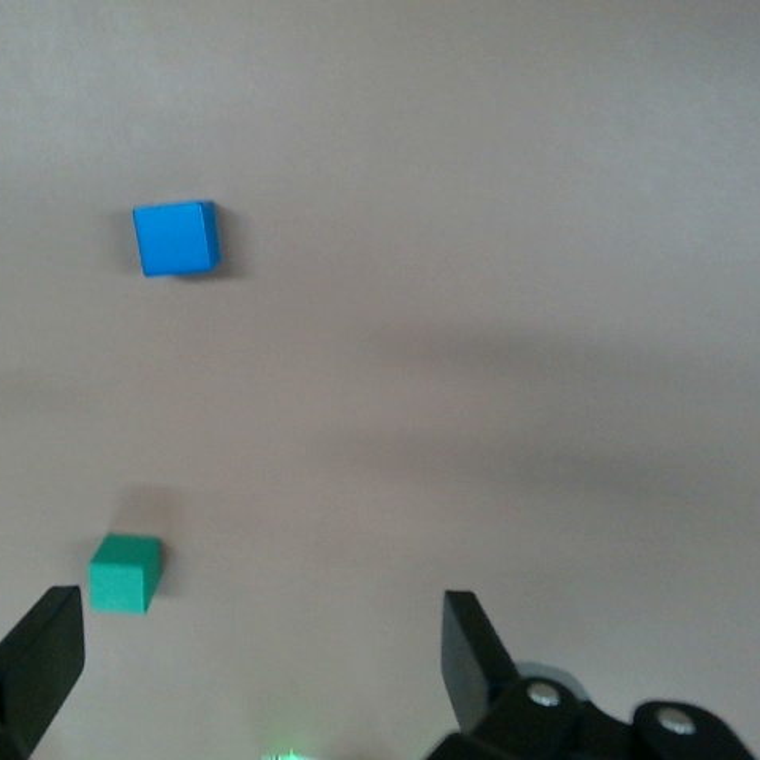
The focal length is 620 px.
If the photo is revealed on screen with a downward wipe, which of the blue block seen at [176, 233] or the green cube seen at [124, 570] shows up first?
The blue block.
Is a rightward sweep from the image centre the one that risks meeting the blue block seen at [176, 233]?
No.
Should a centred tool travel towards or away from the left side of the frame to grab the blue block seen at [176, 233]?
Towards.
